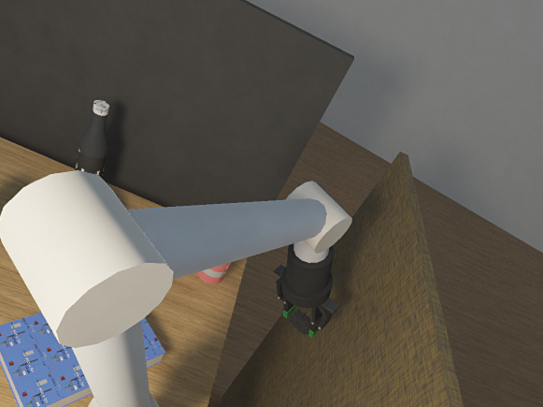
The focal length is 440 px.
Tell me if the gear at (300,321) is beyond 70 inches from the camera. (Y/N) N.
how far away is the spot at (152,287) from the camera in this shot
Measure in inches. 10.0 inches.
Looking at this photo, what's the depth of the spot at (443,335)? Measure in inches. 22.0 inches.
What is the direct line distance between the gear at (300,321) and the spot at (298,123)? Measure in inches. 17.5 inches.
